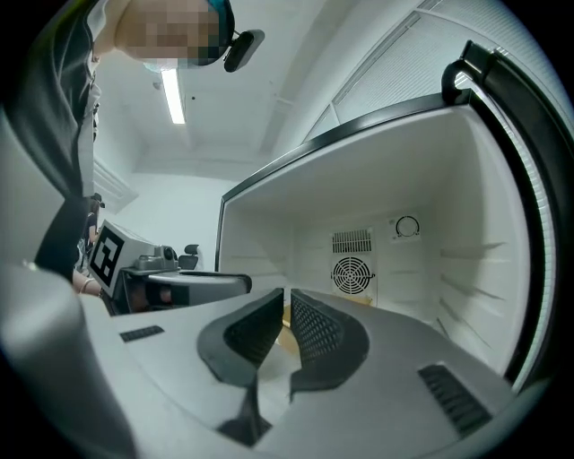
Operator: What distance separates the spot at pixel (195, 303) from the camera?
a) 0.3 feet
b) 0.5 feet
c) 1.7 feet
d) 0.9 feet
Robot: a
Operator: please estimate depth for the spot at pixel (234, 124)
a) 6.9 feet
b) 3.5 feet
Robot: a
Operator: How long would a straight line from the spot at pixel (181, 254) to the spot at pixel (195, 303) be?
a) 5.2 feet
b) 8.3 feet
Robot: b
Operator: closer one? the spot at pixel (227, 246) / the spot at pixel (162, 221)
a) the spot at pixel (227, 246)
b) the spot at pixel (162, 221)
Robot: a
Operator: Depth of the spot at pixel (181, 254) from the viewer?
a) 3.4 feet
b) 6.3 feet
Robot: b
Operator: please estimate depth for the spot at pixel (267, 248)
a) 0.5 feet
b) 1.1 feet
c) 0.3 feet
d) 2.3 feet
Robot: b
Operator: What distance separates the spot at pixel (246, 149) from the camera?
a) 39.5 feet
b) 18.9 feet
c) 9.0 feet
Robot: c
